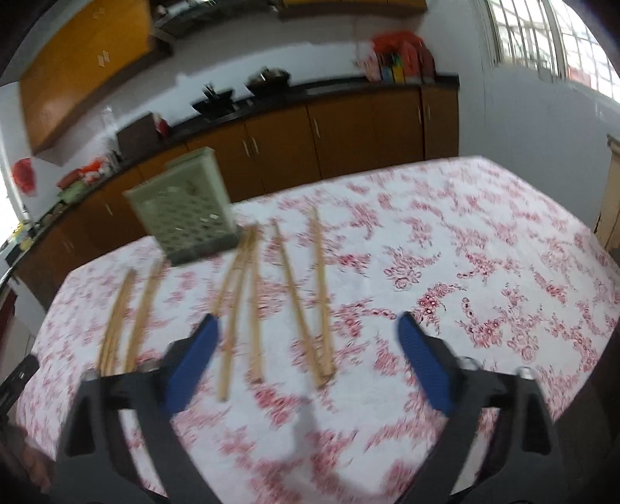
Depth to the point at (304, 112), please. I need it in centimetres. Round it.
~124 cm

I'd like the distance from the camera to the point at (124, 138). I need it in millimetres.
~1400 mm

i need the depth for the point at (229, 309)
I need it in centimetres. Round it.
~25 cm

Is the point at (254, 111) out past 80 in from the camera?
no

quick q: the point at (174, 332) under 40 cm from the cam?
yes

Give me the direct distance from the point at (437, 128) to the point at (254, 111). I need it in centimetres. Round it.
~127 cm

